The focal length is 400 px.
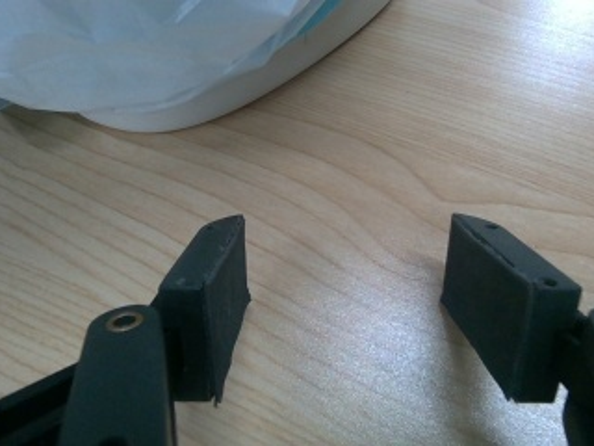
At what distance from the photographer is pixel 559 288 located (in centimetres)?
6.2

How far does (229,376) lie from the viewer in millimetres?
102

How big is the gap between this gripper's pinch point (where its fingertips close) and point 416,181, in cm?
3.6

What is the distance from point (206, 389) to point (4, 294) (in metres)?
0.09

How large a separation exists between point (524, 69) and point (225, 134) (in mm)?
114

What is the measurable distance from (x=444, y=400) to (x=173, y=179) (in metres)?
0.10

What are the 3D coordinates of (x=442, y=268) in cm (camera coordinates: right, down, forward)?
(4.1, 1.3, 11.1)

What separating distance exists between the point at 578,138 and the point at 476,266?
85 mm

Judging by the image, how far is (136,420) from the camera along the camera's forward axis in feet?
0.16

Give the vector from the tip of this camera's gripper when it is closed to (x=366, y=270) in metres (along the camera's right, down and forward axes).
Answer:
(0.007, 0.007, 0.001)

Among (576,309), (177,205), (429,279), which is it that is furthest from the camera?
(177,205)

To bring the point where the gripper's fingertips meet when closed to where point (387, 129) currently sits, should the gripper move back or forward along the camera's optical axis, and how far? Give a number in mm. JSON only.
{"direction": "forward", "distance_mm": 27}

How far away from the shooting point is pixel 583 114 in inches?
5.28

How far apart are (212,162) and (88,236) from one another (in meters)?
0.05

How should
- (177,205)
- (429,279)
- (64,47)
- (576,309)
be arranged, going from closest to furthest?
(576,309) < (64,47) < (429,279) < (177,205)

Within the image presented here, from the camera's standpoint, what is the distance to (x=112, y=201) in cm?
13.5

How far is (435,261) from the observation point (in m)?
0.11

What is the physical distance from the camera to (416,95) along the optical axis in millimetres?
146

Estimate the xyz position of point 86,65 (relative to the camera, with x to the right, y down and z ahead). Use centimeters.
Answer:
(-4.9, -3.7, 9.6)

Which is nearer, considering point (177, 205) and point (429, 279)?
point (429, 279)

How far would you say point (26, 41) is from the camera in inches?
3.44

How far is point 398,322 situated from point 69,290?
94mm

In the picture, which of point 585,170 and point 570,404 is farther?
point 585,170

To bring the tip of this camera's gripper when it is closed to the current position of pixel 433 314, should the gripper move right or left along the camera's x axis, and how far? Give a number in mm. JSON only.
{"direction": "right", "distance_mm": 23}

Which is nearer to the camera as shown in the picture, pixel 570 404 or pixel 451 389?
pixel 570 404

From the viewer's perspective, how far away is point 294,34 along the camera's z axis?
0.349 ft

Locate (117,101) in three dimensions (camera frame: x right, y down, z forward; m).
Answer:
(-0.049, -0.033, 0.111)
